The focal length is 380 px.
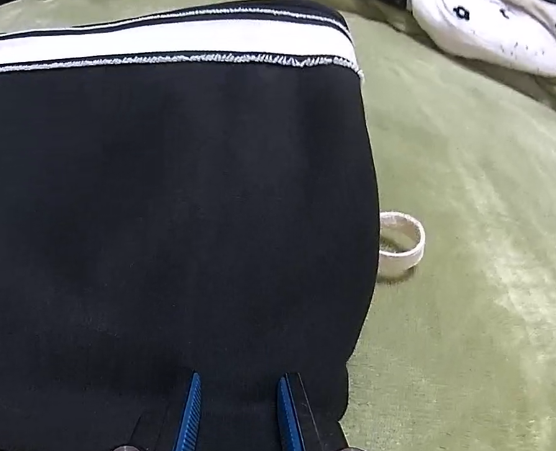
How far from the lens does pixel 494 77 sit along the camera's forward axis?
19.98 inches

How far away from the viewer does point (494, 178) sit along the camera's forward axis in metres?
0.261

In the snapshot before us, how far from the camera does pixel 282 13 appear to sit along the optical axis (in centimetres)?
19.4

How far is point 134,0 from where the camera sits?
533 mm

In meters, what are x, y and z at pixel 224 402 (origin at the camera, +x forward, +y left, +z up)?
(0.106, 0.016, -0.053)

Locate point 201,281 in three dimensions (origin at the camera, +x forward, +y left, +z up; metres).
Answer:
(0.121, 0.025, -0.018)

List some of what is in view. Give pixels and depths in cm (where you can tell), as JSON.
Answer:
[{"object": "white ring", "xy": [402, 244]}, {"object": "pants", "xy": [107, 207], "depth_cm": 13.0}]

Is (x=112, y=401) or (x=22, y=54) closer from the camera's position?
(x=112, y=401)

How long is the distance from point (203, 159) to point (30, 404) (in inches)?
4.21

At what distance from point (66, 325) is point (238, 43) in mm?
155

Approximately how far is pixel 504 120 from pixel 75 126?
40.9cm

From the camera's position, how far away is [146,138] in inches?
5.83

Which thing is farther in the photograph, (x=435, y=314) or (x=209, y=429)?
(x=435, y=314)

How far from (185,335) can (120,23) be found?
206 millimetres

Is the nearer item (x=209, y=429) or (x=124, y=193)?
(x=209, y=429)

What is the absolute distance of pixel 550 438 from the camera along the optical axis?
0.118 m

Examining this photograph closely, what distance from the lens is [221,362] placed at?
4.39 inches

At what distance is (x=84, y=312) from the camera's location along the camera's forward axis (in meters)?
0.112
